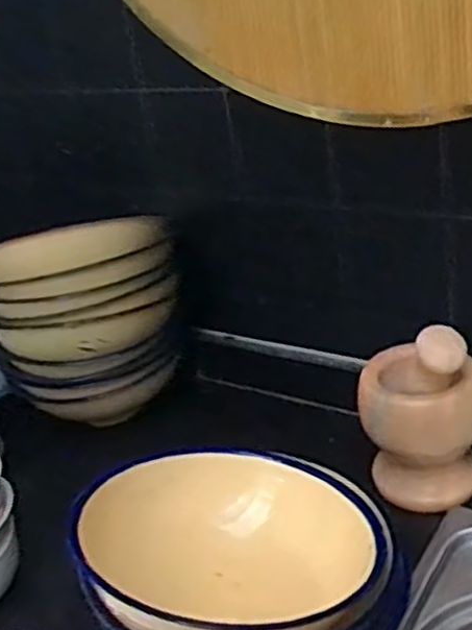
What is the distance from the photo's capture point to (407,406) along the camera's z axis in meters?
0.61

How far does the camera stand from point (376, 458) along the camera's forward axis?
2.312 feet

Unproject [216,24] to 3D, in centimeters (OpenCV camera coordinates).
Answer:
(-1.3, -19.9, 51.6)

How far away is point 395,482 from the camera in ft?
2.26

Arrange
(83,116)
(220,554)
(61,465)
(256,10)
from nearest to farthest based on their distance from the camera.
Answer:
(256,10) < (220,554) < (61,465) < (83,116)

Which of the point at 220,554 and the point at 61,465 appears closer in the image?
the point at 220,554

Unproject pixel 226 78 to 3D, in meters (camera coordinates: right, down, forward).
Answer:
(-0.006, -0.169, 0.541)

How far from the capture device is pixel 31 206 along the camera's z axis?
0.94m

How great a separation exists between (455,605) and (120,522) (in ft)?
0.81

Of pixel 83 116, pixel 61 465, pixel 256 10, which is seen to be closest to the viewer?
pixel 256 10

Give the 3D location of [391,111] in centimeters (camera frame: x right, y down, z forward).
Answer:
(10.4, -13.6, 49.8)

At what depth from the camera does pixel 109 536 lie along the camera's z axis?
542mm

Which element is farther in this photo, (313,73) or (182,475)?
(182,475)

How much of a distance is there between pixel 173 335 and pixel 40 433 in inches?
6.53

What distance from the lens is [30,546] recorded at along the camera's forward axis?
2.371ft

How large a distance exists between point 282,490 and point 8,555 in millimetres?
231

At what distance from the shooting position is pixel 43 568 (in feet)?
2.38

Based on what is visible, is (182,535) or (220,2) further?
(182,535)

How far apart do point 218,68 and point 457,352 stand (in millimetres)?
278

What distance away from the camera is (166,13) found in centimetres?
52.3

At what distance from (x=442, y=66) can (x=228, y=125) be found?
319mm

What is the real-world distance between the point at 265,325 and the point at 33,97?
36.9 cm

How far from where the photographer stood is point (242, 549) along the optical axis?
54.1 centimetres
